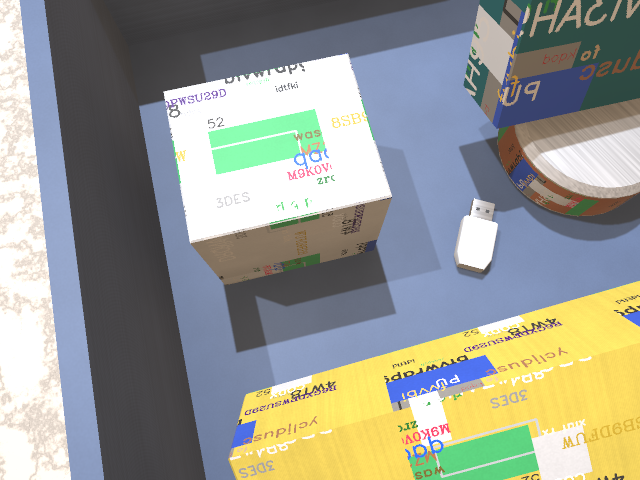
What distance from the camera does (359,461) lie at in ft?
0.511

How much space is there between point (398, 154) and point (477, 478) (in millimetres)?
189

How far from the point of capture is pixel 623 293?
178 mm

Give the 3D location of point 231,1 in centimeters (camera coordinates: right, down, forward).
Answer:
(-5.4, -14.5, 31.2)

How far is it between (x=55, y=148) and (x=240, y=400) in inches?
5.91

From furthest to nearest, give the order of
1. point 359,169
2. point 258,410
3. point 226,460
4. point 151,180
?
point 151,180 → point 226,460 → point 359,169 → point 258,410

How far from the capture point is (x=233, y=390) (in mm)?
261

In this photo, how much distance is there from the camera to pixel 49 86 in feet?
0.589

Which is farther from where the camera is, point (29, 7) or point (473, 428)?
point (29, 7)

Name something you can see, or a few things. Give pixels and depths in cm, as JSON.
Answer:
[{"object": "box", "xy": [278, 168], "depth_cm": 21.1}, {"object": "can", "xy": [576, 158], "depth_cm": 26.1}]

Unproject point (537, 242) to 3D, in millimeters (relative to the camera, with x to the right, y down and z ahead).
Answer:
(121, 1, 284)

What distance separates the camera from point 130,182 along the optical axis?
24.7 centimetres

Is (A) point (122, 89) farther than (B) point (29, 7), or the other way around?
(A) point (122, 89)

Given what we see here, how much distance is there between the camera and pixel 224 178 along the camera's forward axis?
0.689 ft

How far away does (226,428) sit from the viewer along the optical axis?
0.839 ft

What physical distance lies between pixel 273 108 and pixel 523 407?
0.149 meters

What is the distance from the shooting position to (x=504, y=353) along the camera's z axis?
16.4 centimetres

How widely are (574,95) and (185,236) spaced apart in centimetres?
21.1
